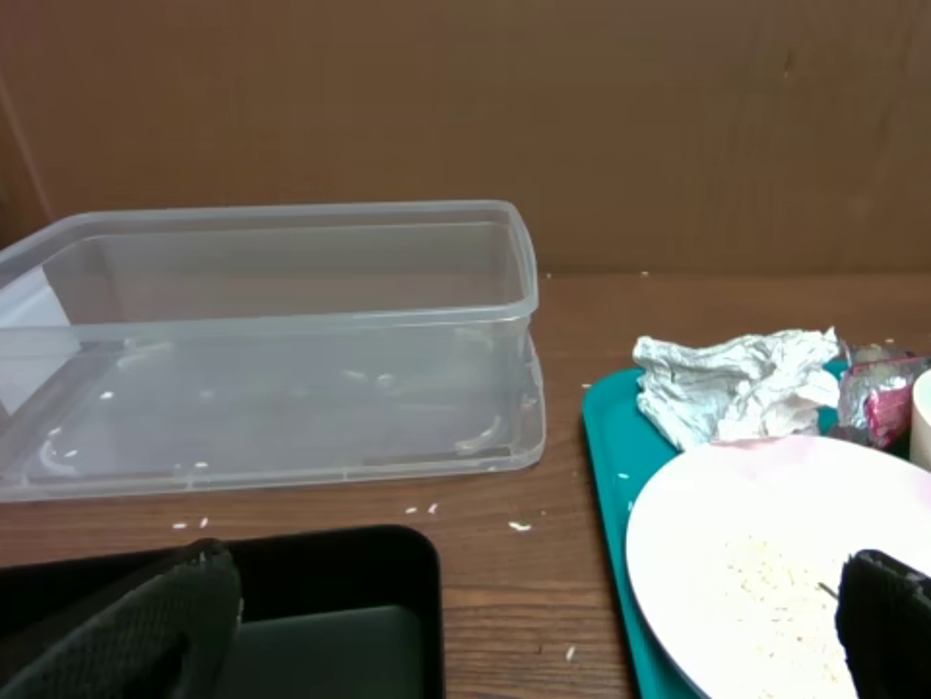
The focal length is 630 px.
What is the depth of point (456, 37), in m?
0.509
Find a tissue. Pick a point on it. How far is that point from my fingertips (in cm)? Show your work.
Where the fingertips would meet: at (534, 574), depth ≈ 9.5 cm
Tissue: at (743, 389), depth ≈ 36.1 cm
Forward = object depth - fingertip depth = 36.1 - 9.5 = 26.6 cm
Right of the fingertips ≈ 11.7 cm
Down from the fingertips ≈ -1.2 cm
Straight-line distance = √(forward² + right² + down²) = √(26.6² + 11.7² + (-1.2)²) = 29.1 cm
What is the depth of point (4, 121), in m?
0.529
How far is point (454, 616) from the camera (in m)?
0.280
